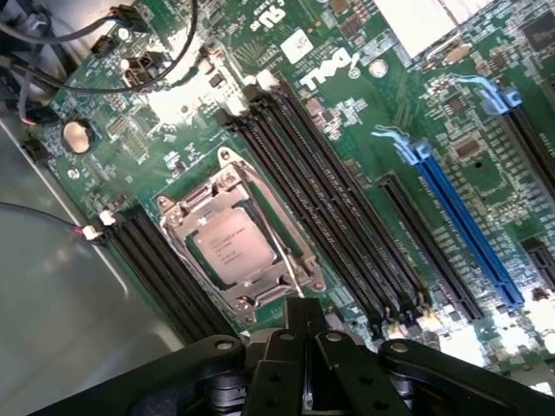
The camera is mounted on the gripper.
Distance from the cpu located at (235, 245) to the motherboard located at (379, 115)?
Approximately 11.0 centimetres.
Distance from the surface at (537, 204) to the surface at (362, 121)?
Approximately 9.3 centimetres.
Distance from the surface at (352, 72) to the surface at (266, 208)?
Approximately 8.7 centimetres.
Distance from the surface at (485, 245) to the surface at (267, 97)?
Approximately 13.0 centimetres.
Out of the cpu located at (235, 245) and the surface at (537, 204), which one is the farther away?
The cpu located at (235, 245).
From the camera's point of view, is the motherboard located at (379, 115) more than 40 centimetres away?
No.
